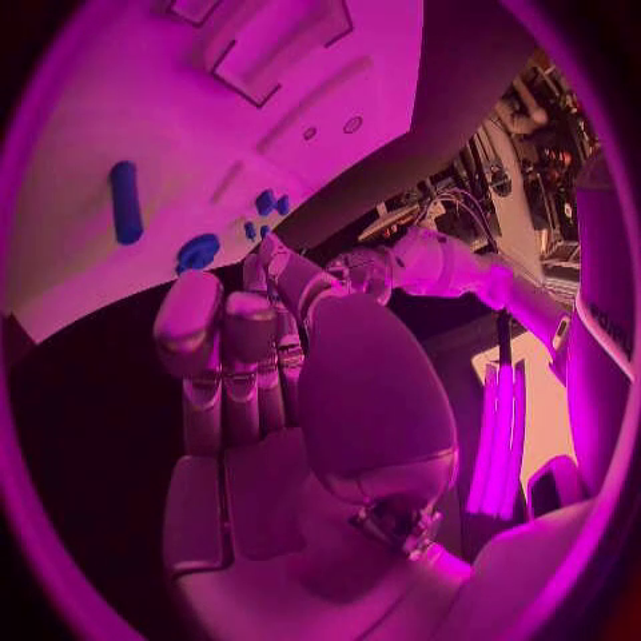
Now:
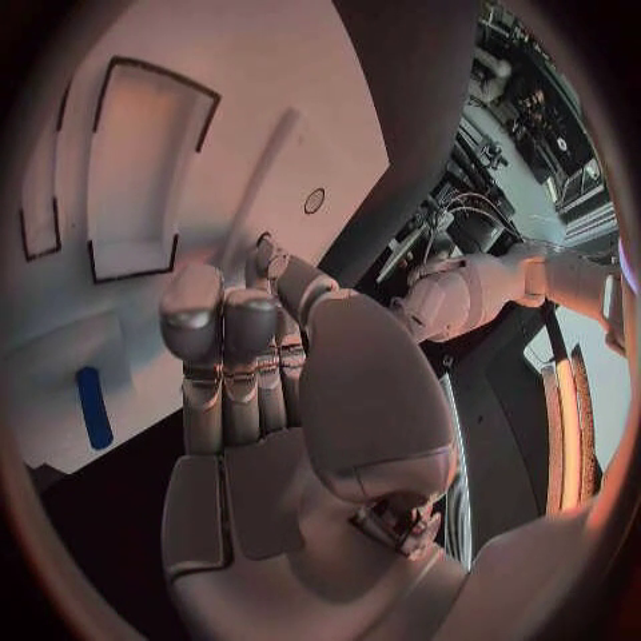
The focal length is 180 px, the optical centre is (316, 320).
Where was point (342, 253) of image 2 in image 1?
[347, 186]
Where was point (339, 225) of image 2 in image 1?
[357, 158]
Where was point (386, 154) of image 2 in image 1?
[411, 118]
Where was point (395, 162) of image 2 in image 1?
[415, 132]
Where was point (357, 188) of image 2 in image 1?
[380, 136]
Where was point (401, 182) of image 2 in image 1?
[412, 151]
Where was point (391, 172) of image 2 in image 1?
[409, 139]
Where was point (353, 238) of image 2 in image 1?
[360, 177]
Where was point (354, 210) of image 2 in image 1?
[371, 152]
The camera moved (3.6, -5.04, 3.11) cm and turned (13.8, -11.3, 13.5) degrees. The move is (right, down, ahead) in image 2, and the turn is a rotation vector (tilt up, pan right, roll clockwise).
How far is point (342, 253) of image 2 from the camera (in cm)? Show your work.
Same point in image 1: (347, 186)
Lens distortion: too large to triangulate
Depth ≈ 30.4 cm
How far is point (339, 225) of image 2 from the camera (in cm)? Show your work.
Same point in image 1: (357, 158)
Lens distortion: too large to triangulate
Depth ≈ 21.5 cm
